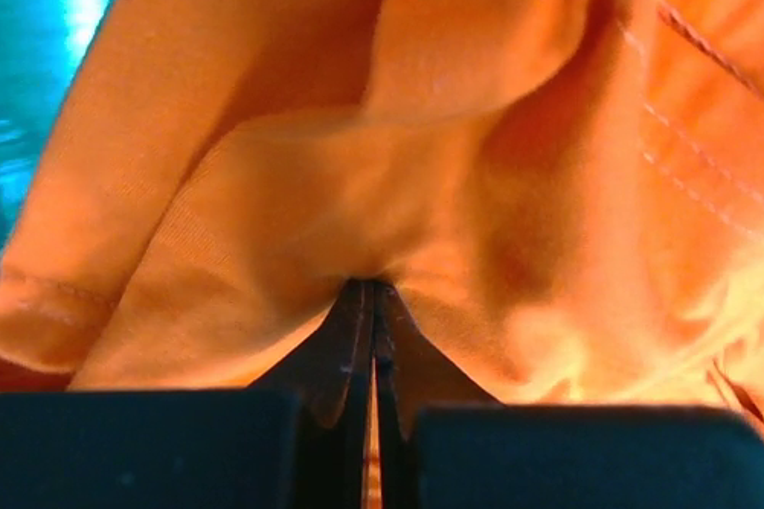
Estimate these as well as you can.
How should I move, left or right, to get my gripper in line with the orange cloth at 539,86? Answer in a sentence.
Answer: In the photo, the orange cloth at 539,86 is found to the right of the gripper.
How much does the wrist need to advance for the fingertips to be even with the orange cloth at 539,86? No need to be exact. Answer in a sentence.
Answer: For the fingertips to be even with the orange cloth at 539,86, the arm must advance 0.01 m.
